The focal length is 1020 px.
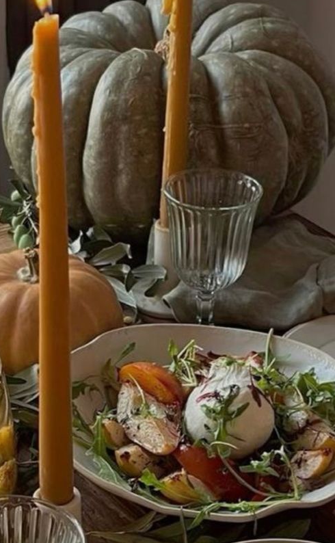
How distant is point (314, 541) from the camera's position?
0.68m

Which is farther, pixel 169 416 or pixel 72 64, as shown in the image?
pixel 72 64

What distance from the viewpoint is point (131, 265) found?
1.04m

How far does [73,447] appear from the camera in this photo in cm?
70

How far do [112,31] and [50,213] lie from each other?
67 cm

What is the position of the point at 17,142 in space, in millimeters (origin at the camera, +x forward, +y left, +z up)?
(1094, 161, 138)

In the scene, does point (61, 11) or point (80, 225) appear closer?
point (80, 225)

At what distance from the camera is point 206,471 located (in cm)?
69

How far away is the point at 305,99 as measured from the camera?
1092mm

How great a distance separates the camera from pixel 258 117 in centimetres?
104

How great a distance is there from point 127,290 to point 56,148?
1.46 ft

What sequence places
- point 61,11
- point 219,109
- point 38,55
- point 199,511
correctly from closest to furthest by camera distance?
point 38,55
point 199,511
point 219,109
point 61,11

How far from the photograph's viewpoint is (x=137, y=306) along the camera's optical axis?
95cm

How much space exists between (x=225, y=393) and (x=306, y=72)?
0.52 m

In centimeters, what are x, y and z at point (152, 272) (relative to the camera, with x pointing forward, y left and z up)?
(96, 1, 0)

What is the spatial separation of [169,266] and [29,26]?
0.85 meters

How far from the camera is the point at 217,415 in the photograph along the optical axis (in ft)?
2.28

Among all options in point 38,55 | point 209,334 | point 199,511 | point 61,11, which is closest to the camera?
point 38,55

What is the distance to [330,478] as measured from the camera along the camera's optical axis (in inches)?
27.5

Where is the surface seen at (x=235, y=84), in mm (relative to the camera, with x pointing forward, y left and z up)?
(1038, -68, 188)

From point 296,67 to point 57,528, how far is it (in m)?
0.68

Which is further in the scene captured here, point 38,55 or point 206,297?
point 206,297

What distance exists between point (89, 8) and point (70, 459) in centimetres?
121
